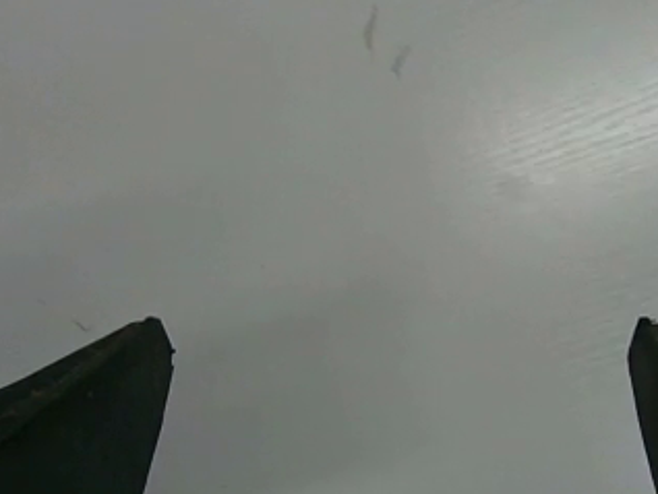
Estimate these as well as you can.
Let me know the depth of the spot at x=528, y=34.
32.4 centimeters.

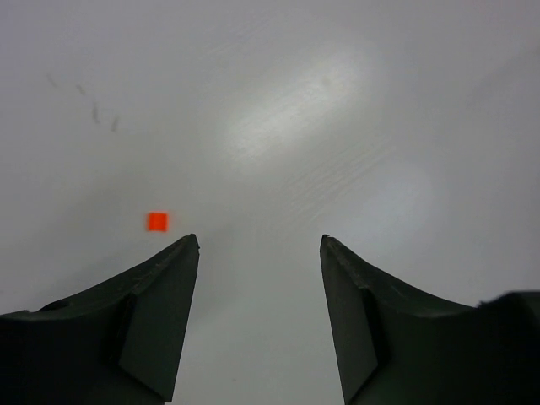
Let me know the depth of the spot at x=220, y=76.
29.0 centimeters.

